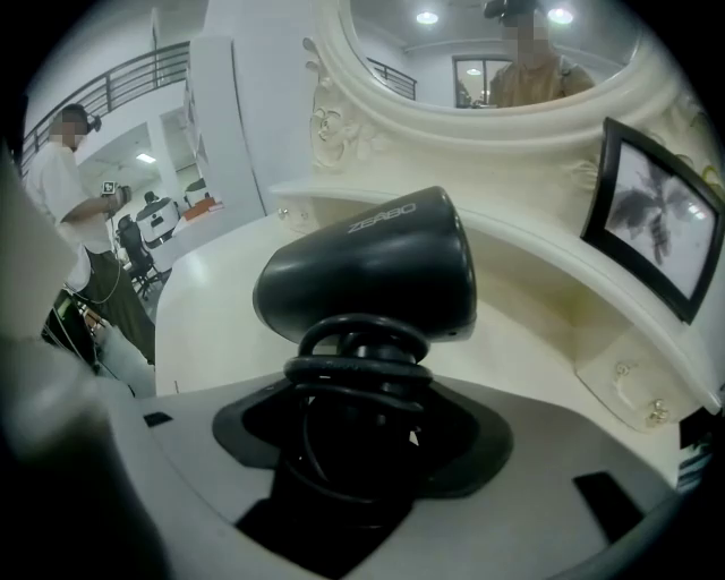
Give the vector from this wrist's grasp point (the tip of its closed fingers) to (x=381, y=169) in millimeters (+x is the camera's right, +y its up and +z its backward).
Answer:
(29, 192, -72)

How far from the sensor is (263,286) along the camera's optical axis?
0.094m

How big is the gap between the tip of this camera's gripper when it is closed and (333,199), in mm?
149

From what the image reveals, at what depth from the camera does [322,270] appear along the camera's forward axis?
0.077 m

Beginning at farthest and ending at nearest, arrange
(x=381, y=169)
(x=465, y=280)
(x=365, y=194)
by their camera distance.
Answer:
1. (x=381, y=169)
2. (x=365, y=194)
3. (x=465, y=280)

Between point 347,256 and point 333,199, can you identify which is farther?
point 333,199

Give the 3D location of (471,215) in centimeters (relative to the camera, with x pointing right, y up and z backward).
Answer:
(6.5, 4.2, -8.8)

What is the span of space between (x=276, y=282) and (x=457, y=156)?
186 millimetres

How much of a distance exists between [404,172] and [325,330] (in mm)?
181

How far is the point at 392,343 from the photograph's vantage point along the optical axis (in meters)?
0.073

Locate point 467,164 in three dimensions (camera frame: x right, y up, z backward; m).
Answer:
(0.099, 0.114, -0.125)

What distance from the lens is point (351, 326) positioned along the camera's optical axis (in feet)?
0.238

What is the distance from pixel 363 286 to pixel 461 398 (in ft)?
0.216

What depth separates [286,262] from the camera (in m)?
0.088

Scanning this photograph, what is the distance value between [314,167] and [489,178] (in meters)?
0.237

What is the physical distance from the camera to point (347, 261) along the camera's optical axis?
0.238 ft

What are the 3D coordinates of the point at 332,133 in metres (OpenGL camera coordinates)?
(-0.040, 0.207, -0.183)

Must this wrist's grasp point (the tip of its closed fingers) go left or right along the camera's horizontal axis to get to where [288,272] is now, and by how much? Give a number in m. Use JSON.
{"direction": "left", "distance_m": 0.032}

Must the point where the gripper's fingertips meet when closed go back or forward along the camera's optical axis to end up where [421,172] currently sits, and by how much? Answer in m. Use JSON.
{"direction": "forward", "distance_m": 0.047}

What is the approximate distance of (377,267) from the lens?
0.222 feet

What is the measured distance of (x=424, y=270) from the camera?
0.062m

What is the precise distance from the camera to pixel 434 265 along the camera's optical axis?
61 millimetres

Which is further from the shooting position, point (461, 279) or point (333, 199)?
point (333, 199)

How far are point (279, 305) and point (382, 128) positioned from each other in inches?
8.26

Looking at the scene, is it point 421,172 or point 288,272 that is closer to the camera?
point 288,272

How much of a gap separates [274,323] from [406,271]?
8.3 cm

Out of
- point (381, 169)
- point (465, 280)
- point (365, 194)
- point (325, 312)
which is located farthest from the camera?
point (381, 169)
